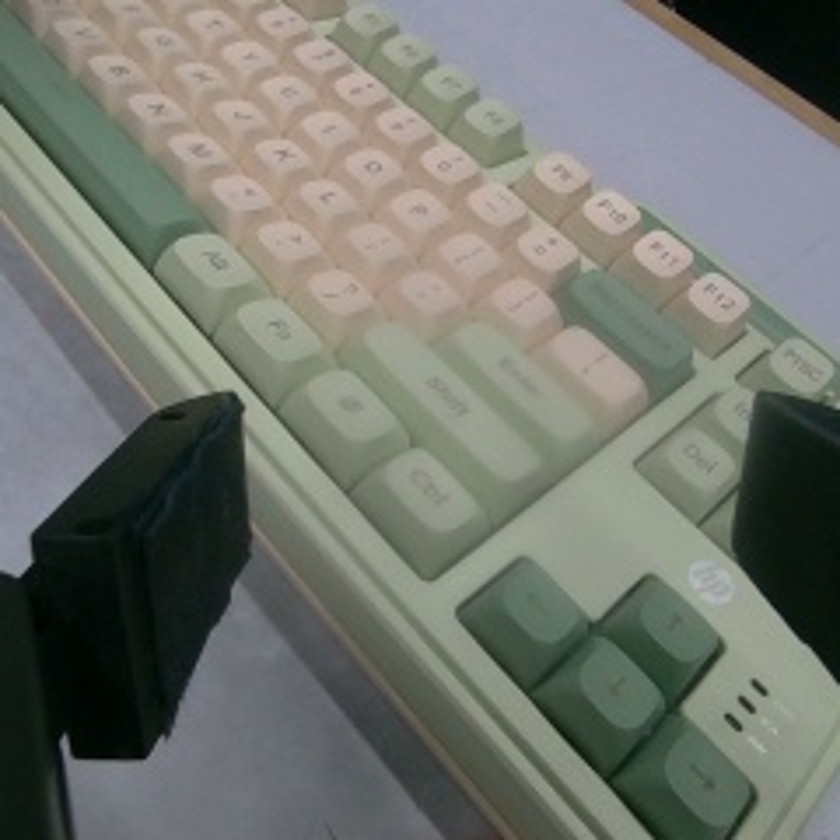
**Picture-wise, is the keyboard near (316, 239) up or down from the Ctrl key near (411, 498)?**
up

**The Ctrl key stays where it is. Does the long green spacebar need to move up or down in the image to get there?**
down

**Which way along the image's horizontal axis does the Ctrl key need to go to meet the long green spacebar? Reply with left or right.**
left

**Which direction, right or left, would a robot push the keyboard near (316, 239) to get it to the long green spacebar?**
left

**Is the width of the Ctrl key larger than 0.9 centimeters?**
yep

